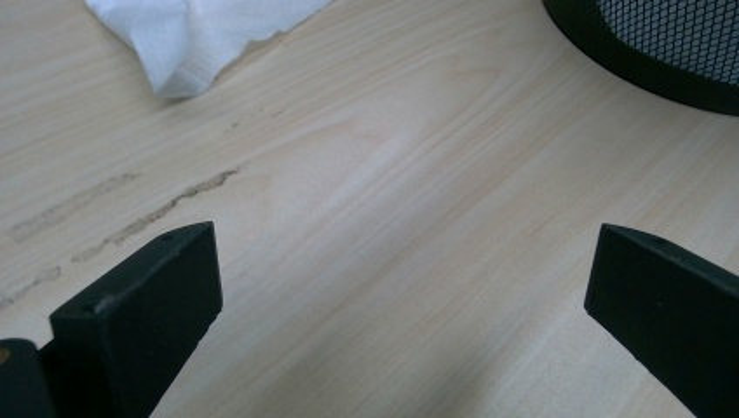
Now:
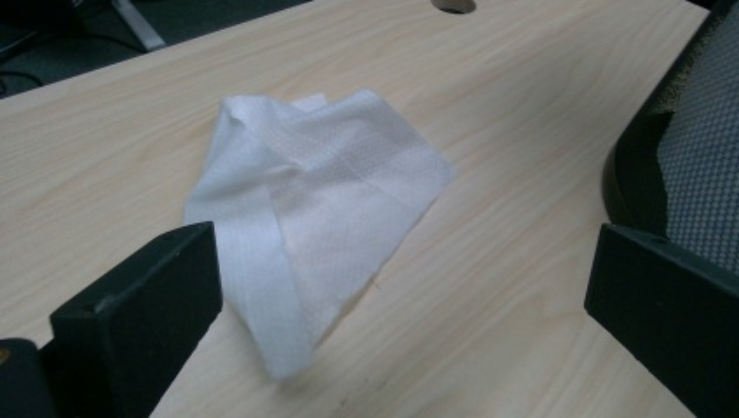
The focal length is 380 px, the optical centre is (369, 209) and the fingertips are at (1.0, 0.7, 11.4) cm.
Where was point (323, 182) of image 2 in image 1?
out of view
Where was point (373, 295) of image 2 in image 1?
[280, 51]
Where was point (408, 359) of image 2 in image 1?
[307, 96]
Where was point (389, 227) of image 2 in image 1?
[305, 1]
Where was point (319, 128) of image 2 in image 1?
out of view
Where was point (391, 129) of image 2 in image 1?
out of view
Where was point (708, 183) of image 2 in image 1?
out of view
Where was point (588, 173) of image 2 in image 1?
out of view
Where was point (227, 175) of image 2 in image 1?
out of view
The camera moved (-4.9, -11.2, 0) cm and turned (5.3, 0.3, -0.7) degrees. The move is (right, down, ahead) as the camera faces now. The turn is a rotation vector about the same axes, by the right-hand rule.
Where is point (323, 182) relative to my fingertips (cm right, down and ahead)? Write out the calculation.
In image 1: out of view, so can't triangulate
Depth: about 24.3 cm
Right of the camera = (x - centre x) * depth / focal length = (323 - 369) * 24.3 / 380 = -2.9 cm
Down from the camera = (y - centre y) * depth / focal length = (182 - 209) * 24.3 / 380 = -1.7 cm
Offset = (right, down, depth) - fingertips = (-2.9, -1.7, 24.3) - (1.0, 0.7, 11.4) = (-3.9, -2.4, 12.9) cm
Between the fingers? no
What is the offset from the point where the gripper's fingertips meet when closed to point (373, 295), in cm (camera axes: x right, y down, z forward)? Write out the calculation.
In image 1: (280, 51)
Lens distortion: small
Without the rotation = (280, 51) rotated by (-5.3, -0.3, 0.7) degrees = (283, 90)
Shift in y = 90 - 295 = -205 px
Pixels from centre = 90 - 209 = -119 px
Depth = (focal length * move down - pixels from centre * move ahead) / shift = (380 * (-11.2) - (-119) * 0) / (-205) = (-4256 - 0) / (-205) = -4256 / (-205) = 20.8 cm
Right of the camera = (x - centre x) * depth / focal length = (373 - 369) * 20.8 / 380 = 0.2 cm
Down from the camera = (y - centre y) * depth / focal length = (295 - 209) * 20.8 / 380 = 4.7 cm
Offset = (right, down, depth) - fingertips = (0.2, 4.7, 20.8) - (1.0, 0.7, 11.4) = (-0.8, 4.0, 9.4) cm
Between the fingers? no
